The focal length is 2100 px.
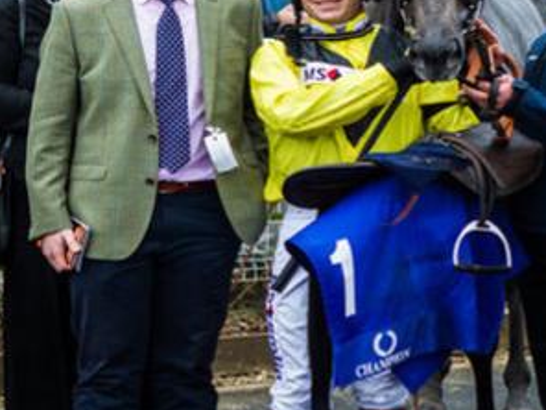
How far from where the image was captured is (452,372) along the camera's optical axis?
30.3 feet

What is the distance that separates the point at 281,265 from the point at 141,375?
0.57 meters

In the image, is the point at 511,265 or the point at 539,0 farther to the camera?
the point at 539,0

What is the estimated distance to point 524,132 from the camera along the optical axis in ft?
20.6

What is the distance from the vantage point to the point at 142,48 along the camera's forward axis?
6423 mm

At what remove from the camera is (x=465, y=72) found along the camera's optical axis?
6.33 metres

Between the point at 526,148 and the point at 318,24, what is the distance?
0.73m

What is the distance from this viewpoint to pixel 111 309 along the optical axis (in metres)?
6.39

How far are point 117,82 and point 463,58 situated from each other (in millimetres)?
1049

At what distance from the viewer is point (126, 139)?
6.37 metres

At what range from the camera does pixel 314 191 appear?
20.3 ft

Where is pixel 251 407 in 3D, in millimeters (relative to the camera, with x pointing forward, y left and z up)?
(8605, 86, -825)

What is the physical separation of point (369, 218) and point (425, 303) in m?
0.33

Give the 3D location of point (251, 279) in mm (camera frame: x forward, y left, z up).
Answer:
(9492, 95, -337)

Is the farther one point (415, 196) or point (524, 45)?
point (524, 45)

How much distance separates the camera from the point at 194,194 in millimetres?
6462

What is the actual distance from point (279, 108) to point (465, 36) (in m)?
0.65

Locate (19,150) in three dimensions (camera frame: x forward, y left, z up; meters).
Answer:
(6.81, 0.81, 0.17)

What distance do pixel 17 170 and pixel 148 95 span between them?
67 cm

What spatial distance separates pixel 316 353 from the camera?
635 centimetres
